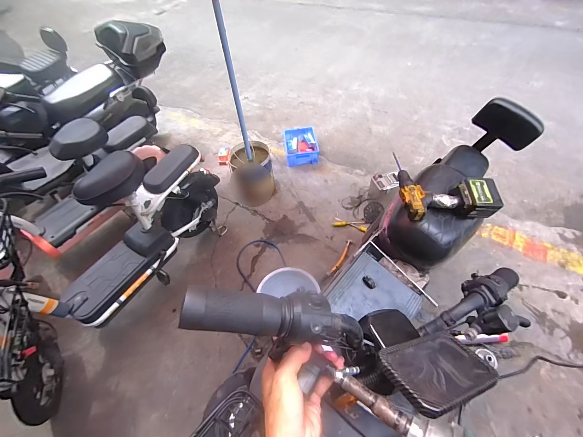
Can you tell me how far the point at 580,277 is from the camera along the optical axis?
1.41m

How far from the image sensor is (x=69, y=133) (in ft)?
4.49

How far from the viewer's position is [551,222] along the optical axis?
1.63 meters

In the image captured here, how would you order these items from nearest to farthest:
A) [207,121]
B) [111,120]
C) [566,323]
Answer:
[566,323]
[111,120]
[207,121]

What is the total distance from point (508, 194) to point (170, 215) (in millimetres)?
2115

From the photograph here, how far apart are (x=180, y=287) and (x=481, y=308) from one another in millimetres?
1424

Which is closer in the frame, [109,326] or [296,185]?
[109,326]

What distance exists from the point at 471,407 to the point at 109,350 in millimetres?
1663

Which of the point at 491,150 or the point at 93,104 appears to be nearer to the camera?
the point at 93,104

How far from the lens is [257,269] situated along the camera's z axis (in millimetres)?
1616

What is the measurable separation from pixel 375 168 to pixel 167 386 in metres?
1.80

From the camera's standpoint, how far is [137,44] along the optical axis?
169.6cm

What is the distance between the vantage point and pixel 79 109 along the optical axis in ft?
5.64

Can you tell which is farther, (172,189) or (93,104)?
(93,104)

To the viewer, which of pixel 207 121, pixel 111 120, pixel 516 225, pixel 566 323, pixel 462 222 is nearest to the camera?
pixel 462 222

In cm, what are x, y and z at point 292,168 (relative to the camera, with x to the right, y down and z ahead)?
(1.0, -38.4, 210.5)

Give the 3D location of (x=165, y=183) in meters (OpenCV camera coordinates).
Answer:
(-0.607, -0.166, 1.304)

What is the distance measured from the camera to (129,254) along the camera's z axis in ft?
4.40

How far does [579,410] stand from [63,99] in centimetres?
294.8

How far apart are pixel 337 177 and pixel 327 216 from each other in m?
0.35

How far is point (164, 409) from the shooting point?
119.7 centimetres

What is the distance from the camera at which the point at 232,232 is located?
1763 millimetres

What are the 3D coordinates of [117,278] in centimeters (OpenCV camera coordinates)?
(-82.7, 28.6, 128.9)
